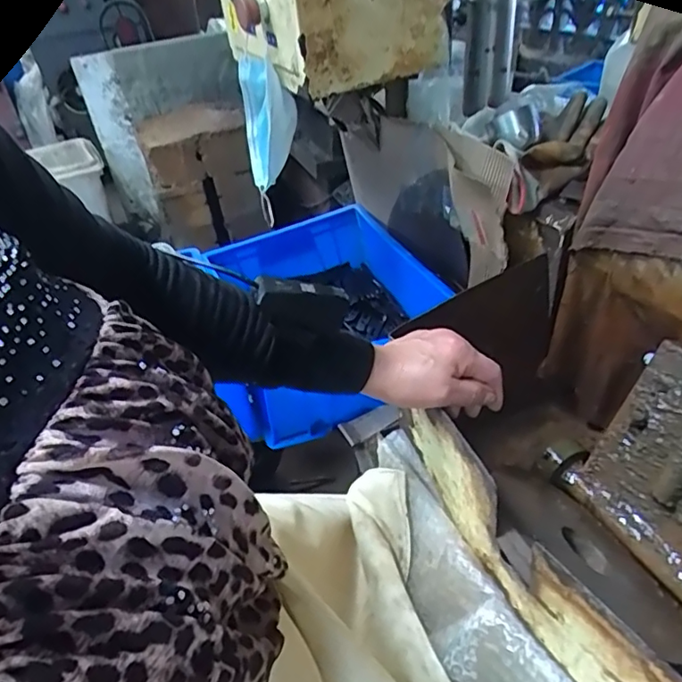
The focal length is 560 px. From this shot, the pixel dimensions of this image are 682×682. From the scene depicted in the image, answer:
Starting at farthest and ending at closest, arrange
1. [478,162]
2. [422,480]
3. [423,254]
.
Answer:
1. [423,254]
2. [478,162]
3. [422,480]

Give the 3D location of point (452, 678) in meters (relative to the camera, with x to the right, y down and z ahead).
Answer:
(0.089, 0.271, 0.449)

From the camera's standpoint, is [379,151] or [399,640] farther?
[379,151]

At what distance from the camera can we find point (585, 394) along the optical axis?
26.94 inches

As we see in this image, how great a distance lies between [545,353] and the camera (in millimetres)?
662

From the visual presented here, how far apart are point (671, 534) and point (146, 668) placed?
0.496 metres

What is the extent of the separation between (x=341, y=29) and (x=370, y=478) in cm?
49.9

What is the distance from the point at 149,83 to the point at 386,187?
1.963 meters

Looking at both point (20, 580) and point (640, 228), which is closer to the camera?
point (20, 580)

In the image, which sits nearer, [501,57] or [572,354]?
[572,354]

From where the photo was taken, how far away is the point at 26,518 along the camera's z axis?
0.507 feet

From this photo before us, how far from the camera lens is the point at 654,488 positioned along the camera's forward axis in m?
0.510

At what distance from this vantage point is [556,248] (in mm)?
661

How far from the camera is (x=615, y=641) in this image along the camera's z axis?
13.03 inches

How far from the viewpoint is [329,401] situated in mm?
727

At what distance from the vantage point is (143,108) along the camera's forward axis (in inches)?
93.77

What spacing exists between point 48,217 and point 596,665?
0.430 meters

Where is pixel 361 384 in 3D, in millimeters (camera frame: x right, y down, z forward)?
(17, 36, 469)

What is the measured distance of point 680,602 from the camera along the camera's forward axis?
0.493 meters

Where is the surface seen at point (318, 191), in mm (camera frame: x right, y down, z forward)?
(-92, -606, 2269)

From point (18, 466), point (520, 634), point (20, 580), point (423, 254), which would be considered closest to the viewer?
point (20, 580)

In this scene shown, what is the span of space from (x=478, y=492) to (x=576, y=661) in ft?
0.424

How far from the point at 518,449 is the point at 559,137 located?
15.13 inches
